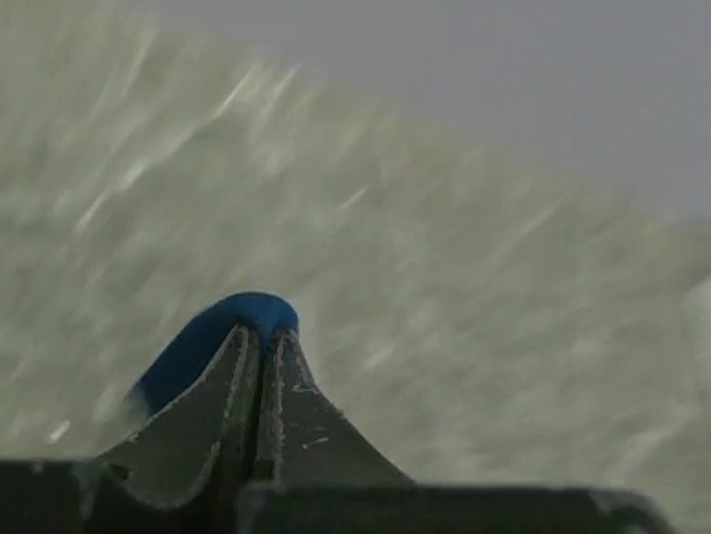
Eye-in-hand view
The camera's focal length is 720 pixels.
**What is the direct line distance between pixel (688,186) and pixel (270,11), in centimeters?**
Close to 43.5 centimeters.

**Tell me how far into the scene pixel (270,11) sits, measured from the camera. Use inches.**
Roughly 18.6 inches from the viewpoint.

